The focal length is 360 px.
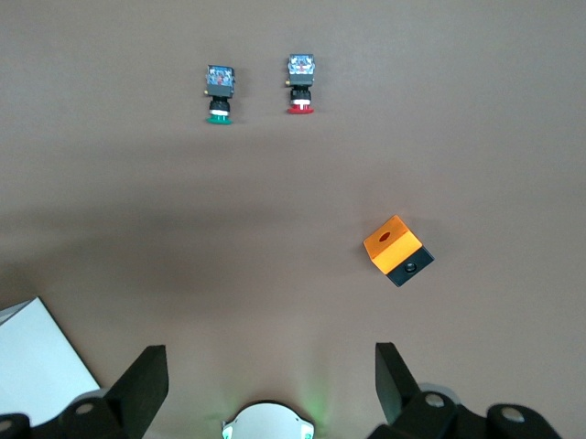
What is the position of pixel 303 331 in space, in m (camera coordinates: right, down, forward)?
(0.015, 0.207, 0.661)

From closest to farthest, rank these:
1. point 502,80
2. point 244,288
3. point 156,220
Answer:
point 502,80 < point 156,220 < point 244,288

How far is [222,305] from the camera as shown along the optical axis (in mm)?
643

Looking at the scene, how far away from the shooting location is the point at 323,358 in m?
0.68

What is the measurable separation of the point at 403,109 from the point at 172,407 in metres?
0.72

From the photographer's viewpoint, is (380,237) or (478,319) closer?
(380,237)

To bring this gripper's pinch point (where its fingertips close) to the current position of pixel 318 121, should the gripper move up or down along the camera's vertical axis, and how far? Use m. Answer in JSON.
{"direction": "up", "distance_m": 0.210}

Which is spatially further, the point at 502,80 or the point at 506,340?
the point at 506,340

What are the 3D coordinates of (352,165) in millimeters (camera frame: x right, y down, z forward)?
(90, -86, 555)

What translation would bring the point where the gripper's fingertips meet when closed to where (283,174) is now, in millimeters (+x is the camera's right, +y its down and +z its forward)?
(-8, -134, 397)

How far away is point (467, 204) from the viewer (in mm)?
575

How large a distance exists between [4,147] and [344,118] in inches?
20.85

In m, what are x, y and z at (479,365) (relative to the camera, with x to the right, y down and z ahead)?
(0.359, 0.282, 0.685)

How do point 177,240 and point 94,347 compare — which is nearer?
point 177,240

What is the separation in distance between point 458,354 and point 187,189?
58.6cm

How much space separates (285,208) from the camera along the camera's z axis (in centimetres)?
58.0

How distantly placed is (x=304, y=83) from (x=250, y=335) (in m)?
0.45

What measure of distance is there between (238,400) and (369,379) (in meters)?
0.27

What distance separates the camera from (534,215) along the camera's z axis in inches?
22.83

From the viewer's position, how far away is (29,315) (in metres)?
0.60

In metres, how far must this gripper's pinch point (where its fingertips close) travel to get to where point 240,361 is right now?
0.57

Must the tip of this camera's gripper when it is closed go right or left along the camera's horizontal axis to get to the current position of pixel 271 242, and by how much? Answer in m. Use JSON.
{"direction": "left", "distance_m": 0.029}

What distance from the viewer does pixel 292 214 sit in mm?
583

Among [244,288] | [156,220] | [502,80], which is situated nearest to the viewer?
[502,80]

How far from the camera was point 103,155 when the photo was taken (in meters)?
0.55

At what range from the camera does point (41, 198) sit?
22.62 inches

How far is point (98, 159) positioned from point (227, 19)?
0.29 metres
